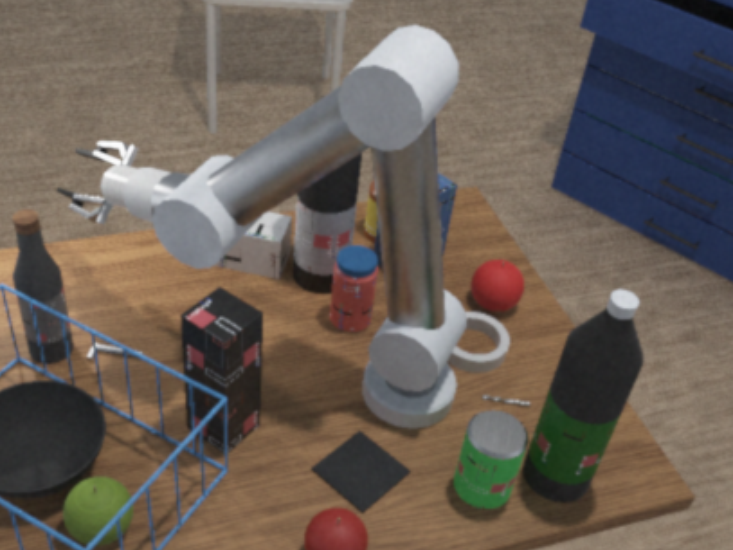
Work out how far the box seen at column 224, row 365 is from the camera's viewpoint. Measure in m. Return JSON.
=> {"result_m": 1.046}
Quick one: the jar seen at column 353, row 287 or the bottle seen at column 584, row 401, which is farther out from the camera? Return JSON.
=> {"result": "jar"}
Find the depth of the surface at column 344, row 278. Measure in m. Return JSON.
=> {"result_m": 1.277}
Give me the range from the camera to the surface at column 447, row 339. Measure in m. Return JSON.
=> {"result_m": 1.157}
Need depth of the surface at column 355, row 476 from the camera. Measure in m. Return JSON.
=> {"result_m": 1.145}
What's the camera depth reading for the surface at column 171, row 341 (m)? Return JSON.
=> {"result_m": 1.296}
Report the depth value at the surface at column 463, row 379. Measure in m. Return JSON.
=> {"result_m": 1.296}
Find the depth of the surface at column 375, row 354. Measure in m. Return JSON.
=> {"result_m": 1.167}
